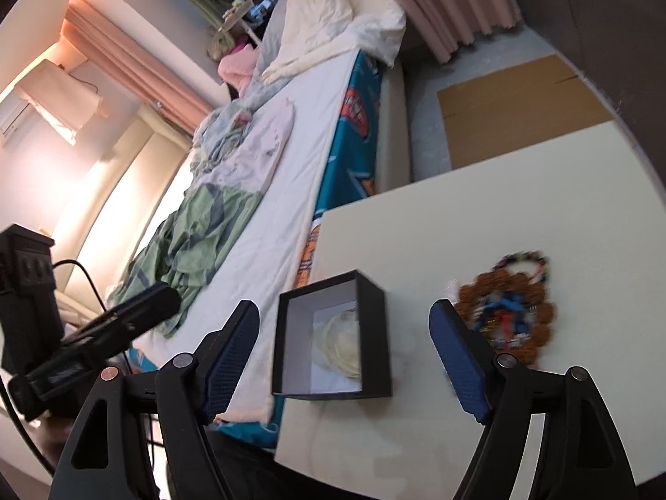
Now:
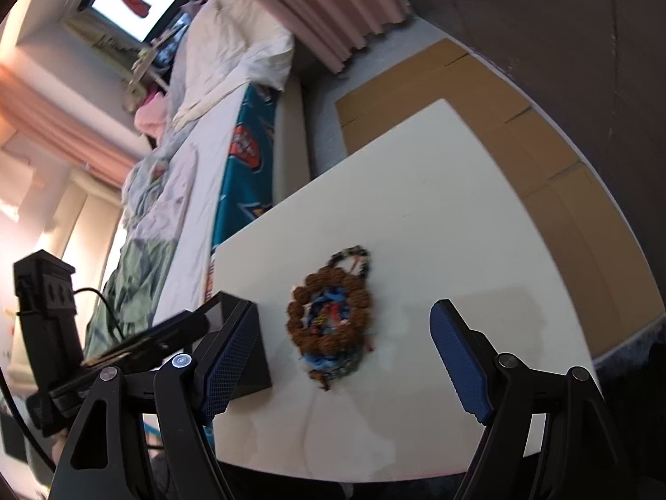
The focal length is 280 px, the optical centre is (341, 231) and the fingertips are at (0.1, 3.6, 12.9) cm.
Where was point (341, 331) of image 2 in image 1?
[525, 346]
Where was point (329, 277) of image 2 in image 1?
[512, 281]
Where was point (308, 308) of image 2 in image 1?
[478, 313]
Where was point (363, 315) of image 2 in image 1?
[545, 332]
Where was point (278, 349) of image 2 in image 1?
[411, 353]
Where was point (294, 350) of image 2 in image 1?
[436, 358]
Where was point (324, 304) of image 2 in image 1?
[496, 311]
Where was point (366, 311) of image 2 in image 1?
[547, 328]
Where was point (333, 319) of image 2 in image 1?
[502, 330]
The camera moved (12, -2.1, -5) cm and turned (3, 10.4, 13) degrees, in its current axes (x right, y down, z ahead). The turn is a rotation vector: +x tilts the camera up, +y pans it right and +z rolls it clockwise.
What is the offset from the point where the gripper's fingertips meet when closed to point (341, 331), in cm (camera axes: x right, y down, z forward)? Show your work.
Same point in image 1: (525, 346)
Lens distortion: too large to triangulate
Depth by eye ≈ 22.5 cm
Right of the camera ≈ 0.0 cm
Down from the camera ≈ 8.4 cm
From the fingertips = (right, down, depth) − fingertips = (0.0, 8.4, 22.5) − (0.1, 3.6, 12.9) = (-0.1, 4.8, 9.6) cm
Between the fingers? no
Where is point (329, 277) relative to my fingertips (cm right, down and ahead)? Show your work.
Same point in image 1: (512, 281)
Lens distortion: too large to triangulate
Depth by eye ≈ 26.7 cm
Right of the camera = (x − centre x) × depth / focal length = (329 − 341) × 26.7 / 280 = -1.1 cm
Down from the camera = (y − centre y) × depth / focal length = (277 − 231) × 26.7 / 280 = 4.4 cm
From the fingertips = (right, down, depth) − fingertips = (-1.1, 4.4, 26.7) − (0.1, 3.6, 12.9) = (-1.2, 0.8, 13.8) cm
Between the fingers? no
